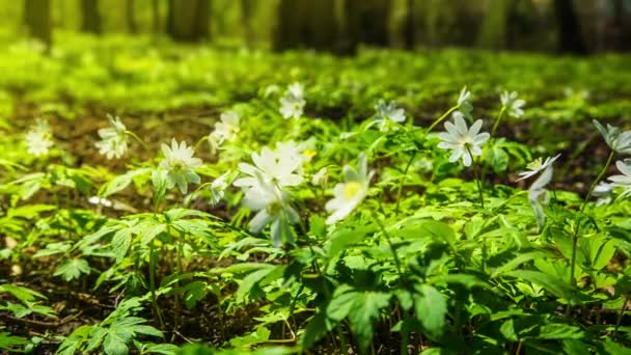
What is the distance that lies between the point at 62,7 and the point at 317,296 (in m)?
33.4

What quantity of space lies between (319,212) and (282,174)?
1380mm

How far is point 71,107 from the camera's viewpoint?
21.7ft

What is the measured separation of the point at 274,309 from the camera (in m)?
1.96

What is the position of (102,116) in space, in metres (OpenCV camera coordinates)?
(-2.15, -0.61, 6.09)

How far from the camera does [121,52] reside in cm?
1230

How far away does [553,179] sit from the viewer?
3924mm

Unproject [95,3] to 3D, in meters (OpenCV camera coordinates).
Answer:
(-7.50, -5.94, 20.66)

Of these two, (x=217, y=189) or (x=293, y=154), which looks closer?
(x=293, y=154)

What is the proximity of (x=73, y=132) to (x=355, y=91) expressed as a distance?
262cm

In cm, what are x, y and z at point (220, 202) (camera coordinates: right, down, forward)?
(-54, 14, 343)

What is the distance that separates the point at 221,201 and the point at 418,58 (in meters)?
9.00

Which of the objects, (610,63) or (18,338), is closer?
(18,338)

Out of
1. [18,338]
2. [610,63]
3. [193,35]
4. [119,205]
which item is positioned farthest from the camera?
[193,35]

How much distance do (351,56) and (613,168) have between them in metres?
7.63

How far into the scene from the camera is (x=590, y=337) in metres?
1.44

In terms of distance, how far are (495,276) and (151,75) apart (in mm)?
8061

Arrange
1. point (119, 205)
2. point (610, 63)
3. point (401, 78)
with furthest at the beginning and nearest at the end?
point (610, 63), point (401, 78), point (119, 205)

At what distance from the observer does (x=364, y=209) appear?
7.39ft

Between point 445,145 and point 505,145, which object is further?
point 505,145

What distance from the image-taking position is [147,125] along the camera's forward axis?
5.39 metres

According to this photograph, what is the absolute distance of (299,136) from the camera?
9.84 feet

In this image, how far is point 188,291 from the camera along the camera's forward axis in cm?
196
